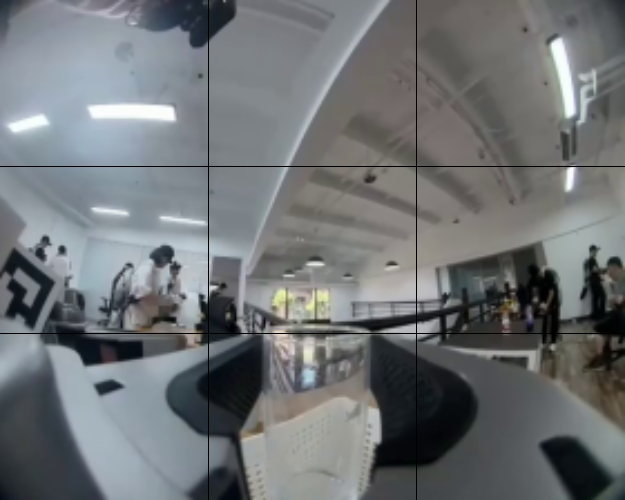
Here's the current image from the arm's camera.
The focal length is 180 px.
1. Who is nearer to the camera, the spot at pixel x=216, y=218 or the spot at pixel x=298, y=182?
the spot at pixel x=298, y=182
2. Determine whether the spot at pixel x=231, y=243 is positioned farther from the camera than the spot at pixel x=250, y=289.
no
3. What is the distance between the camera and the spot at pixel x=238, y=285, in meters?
5.28 meters
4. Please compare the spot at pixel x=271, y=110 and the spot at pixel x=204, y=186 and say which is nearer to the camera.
the spot at pixel x=271, y=110
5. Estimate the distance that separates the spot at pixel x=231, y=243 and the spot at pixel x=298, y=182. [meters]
4.46 meters
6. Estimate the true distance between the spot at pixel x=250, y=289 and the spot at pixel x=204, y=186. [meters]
4.32 meters
